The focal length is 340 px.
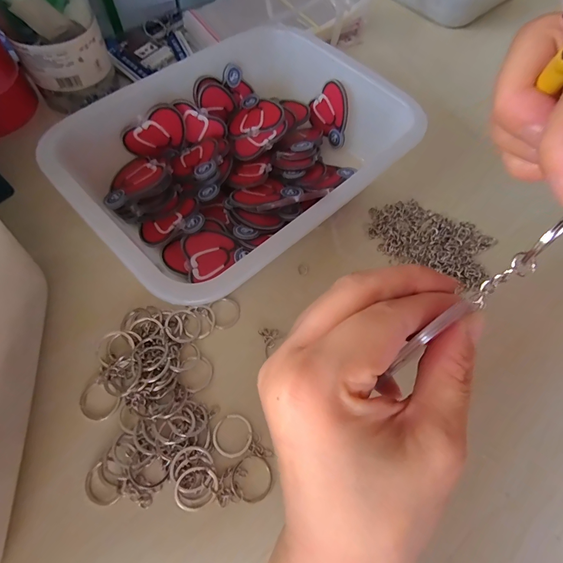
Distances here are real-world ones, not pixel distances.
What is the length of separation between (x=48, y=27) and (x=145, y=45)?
0.379 feet

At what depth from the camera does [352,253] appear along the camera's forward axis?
277 millimetres

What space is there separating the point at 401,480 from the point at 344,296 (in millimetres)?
59

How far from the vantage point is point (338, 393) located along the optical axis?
100 mm

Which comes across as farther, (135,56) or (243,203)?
(135,56)

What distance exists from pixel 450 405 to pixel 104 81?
394 mm

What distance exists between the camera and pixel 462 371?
122mm

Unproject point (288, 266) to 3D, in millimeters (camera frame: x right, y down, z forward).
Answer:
(6, -12, 274)

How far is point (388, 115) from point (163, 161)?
0.631ft

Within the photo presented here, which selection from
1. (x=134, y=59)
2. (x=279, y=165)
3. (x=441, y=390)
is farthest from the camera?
(x=134, y=59)

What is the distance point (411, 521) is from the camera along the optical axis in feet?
0.338

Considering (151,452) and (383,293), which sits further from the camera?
(151,452)

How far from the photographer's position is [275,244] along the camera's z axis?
212 mm

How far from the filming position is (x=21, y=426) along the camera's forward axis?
0.196 meters

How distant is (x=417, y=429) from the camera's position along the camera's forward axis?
0.111m

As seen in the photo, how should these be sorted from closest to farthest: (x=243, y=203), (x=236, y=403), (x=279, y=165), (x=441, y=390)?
(x=441, y=390), (x=236, y=403), (x=243, y=203), (x=279, y=165)

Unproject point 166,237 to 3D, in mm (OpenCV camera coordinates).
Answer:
(-87, -34, 260)

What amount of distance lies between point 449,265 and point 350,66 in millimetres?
187

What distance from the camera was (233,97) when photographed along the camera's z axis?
0.315 metres

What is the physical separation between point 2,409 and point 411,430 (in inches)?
7.94

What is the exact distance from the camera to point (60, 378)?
0.226 metres

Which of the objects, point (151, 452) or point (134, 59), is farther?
point (134, 59)

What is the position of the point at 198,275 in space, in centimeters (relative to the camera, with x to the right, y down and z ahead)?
(-6.0, -0.4, 25.0)
